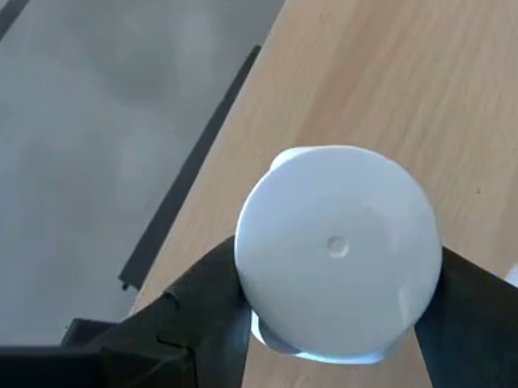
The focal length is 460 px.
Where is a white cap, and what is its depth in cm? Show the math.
Location: (339, 240)
Edges: (338, 147), (338, 361)
Size in the image = 361 - 147 = 214 px
Real size ≈ 4.0 cm
Depth = focal length × real size / size in the image = 460 × 4.0 / 214 = 8.6 cm
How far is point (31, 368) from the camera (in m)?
0.034
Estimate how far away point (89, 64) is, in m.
1.434
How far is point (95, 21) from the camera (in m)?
1.487
